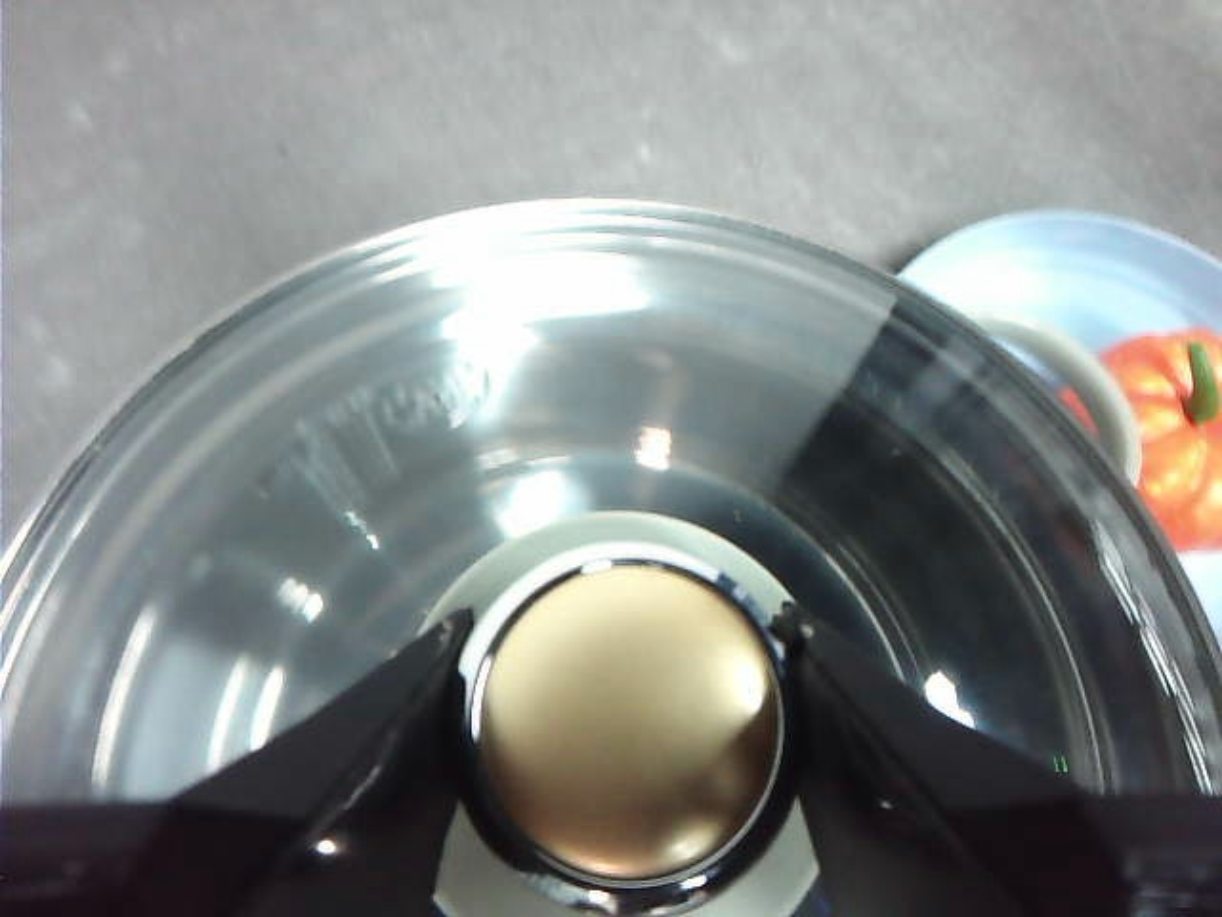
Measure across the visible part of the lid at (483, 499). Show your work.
Actual span ≈ 21.9 cm
Edges: (47, 503), (1129, 494)
Span in pixels = √((1129 - 47)² + (503 - 494)²) = 1082 px
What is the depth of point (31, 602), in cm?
17.0
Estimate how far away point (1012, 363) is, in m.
0.187
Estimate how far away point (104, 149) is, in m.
0.373
